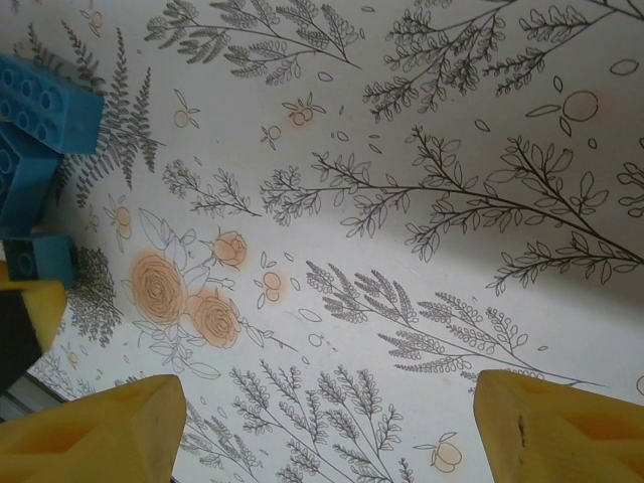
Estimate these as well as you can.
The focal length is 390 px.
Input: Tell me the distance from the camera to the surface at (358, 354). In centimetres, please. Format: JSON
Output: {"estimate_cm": 16.4}
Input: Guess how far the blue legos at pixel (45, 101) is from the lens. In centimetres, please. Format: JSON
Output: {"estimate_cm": 19.3}
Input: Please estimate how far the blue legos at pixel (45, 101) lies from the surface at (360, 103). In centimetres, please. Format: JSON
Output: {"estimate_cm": 16.0}
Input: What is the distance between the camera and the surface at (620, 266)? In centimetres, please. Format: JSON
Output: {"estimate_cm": 12.0}
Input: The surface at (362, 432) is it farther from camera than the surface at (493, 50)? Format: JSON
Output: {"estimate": true}
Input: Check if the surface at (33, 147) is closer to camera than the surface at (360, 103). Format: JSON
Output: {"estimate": false}
